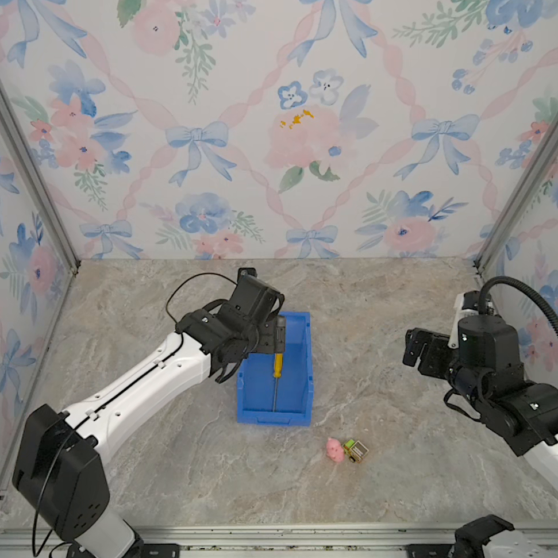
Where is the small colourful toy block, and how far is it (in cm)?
(355, 451), 85.2 cm
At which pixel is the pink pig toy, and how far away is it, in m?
(334, 449), 0.861 m
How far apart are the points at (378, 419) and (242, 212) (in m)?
0.62
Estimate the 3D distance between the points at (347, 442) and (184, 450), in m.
0.34
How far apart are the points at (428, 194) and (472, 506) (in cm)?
72.1
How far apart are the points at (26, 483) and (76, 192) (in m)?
0.81
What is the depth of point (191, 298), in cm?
114.5
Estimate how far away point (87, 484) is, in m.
0.43
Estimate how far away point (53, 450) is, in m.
0.48
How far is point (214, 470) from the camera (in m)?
0.86
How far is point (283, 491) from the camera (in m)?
0.84
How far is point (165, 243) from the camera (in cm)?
121.2
